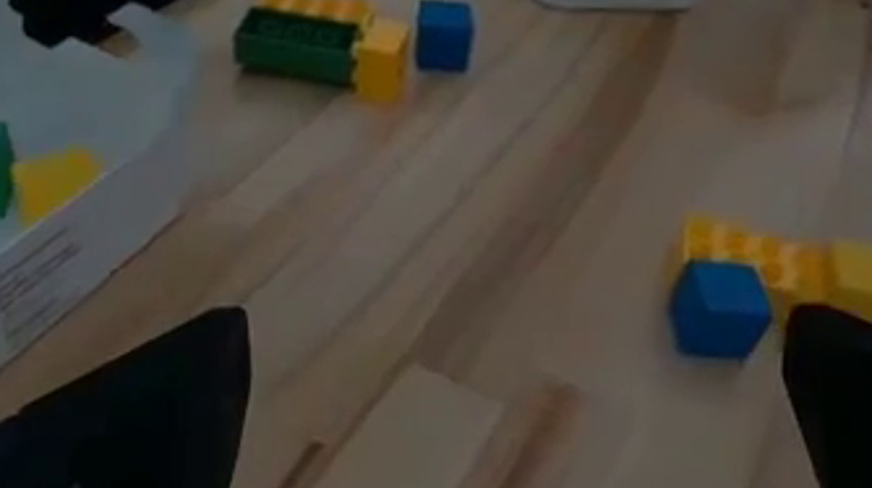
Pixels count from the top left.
As viewed by the camera, the yellow block seen at [53, 178] sits, relative to the gripper fingers, on the left.
In the photo, the blue cube seen at [719, 301] appears, relative to the yellow block seen at [53, 178], more to the right.
Vertical direction in the photo, the blue cube seen at [719, 301] to the yellow block seen at [53, 178]: up.
